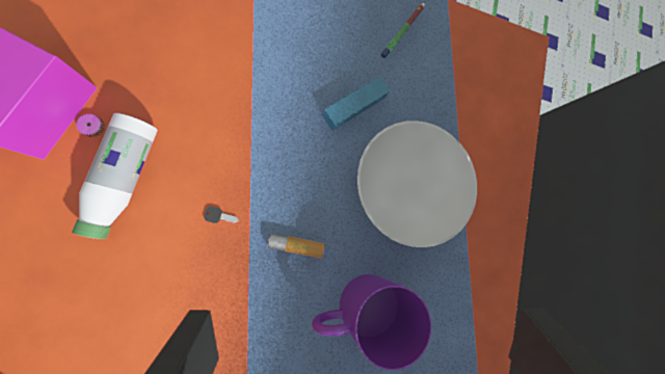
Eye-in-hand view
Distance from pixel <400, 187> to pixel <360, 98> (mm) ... 128 millimeters
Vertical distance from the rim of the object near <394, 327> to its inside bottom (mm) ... 80 millimeters
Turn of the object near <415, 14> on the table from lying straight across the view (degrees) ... 54°
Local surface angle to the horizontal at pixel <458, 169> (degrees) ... 49°
